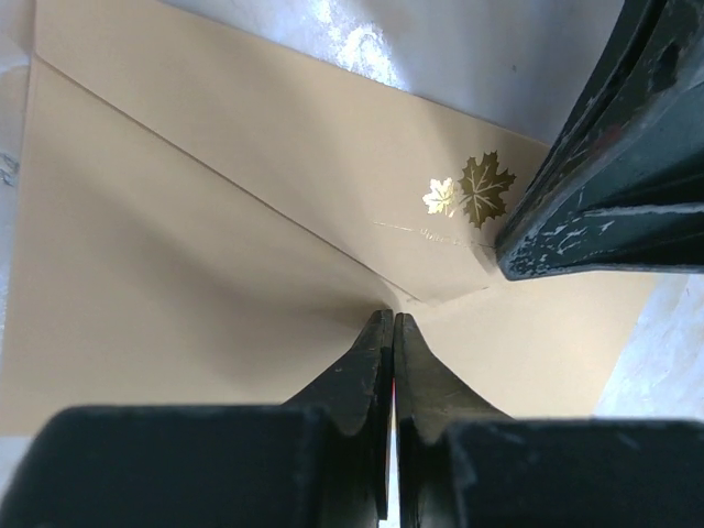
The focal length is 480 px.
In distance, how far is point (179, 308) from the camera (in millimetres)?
130

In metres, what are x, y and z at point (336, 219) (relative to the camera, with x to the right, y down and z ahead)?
(-0.004, -0.013, 0.136)

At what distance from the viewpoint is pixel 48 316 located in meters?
0.12

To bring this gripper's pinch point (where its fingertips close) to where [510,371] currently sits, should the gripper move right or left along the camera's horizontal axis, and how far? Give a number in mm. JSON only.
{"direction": "right", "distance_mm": 50}

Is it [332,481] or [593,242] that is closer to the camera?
[332,481]

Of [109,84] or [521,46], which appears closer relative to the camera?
[109,84]

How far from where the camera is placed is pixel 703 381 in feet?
0.78

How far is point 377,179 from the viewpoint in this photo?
0.14m

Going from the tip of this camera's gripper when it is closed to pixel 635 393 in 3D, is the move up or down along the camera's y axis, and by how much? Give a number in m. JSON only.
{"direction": "down", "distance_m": 0.044}

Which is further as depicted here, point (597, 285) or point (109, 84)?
point (597, 285)

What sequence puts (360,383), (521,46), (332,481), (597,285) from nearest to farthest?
(332,481) → (360,383) → (521,46) → (597,285)

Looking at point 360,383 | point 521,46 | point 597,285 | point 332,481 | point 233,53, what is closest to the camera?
point 332,481

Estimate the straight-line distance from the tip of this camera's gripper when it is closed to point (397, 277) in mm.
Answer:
15

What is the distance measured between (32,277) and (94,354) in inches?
0.96

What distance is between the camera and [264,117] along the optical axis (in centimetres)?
12.0

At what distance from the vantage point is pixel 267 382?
0.483 ft

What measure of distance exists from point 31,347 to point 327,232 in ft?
0.26

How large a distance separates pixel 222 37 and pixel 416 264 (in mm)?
82

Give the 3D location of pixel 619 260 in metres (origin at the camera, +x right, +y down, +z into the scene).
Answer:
(0.078, -0.001, 0.131)

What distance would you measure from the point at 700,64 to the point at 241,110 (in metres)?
0.10

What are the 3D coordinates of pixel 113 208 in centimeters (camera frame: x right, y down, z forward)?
(-5.6, -1.3, 11.6)

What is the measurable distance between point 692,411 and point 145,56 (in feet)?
0.98

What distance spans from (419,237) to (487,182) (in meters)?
0.03

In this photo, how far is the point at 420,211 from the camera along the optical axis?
144 mm

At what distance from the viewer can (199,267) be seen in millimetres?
128

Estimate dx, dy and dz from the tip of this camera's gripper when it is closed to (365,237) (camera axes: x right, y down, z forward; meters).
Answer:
(-0.008, -0.027, -0.008)

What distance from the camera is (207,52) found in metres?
0.11
